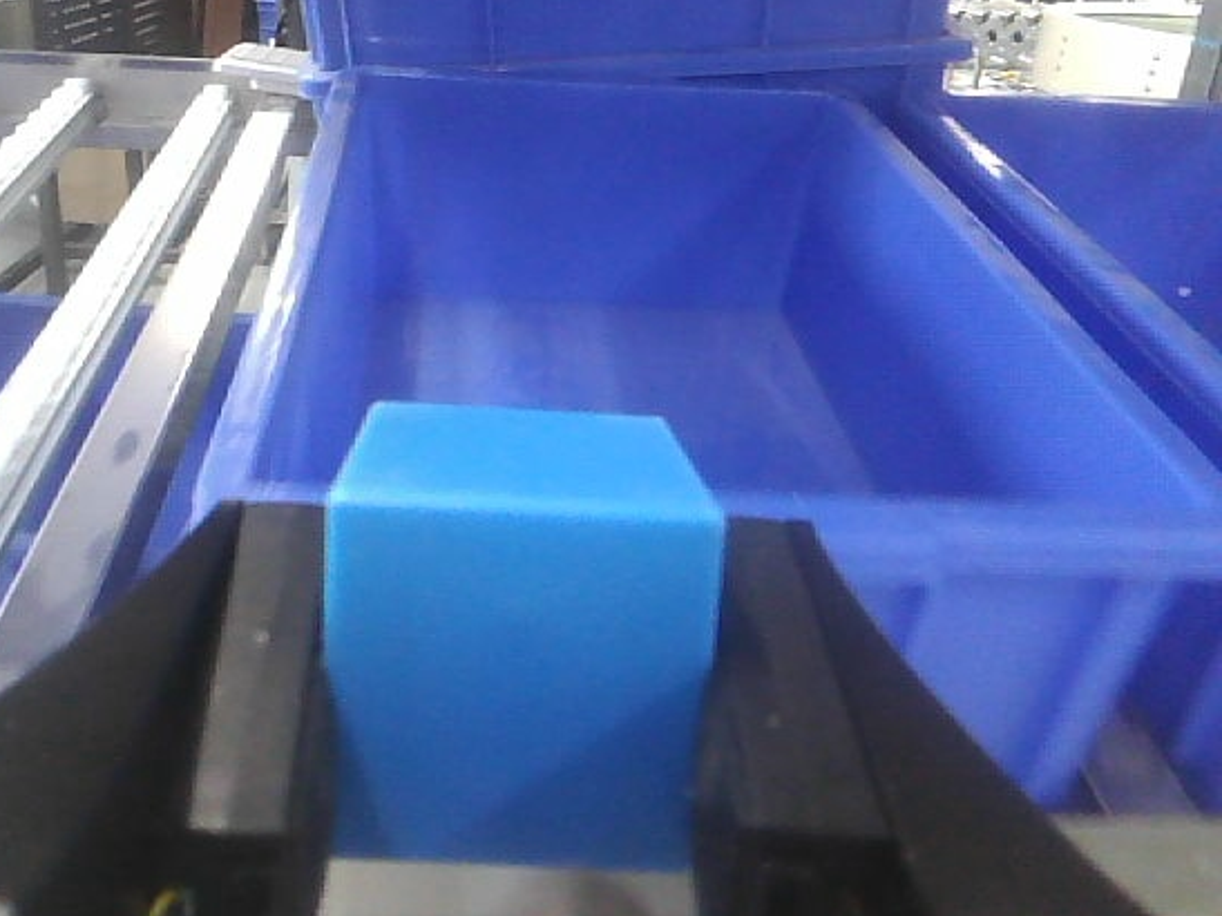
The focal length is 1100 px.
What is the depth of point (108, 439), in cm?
63.4
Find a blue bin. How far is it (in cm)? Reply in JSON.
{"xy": [689, 347], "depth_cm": 77.6}
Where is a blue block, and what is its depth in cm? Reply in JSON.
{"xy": [528, 640], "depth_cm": 9.7}
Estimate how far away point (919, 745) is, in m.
0.08
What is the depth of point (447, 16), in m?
0.76
